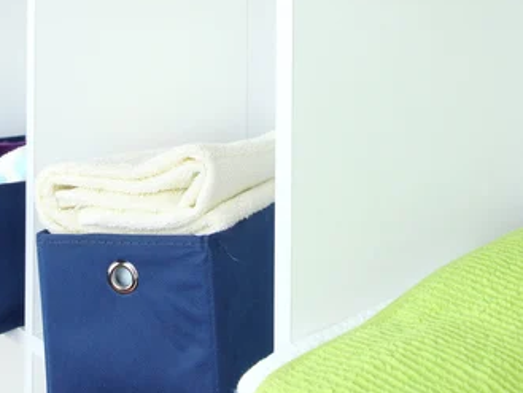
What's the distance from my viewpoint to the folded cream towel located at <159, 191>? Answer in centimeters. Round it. Around 154 cm.
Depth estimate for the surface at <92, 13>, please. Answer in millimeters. Roughly 1766 mm from the viewpoint.
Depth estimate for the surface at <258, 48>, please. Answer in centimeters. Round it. 191 cm.
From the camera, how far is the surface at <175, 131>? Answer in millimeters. I'd say 1835 mm.
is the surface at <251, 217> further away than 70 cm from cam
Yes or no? yes
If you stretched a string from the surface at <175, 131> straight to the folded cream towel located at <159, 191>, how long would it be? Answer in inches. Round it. Roughly 12 in in a straight line.
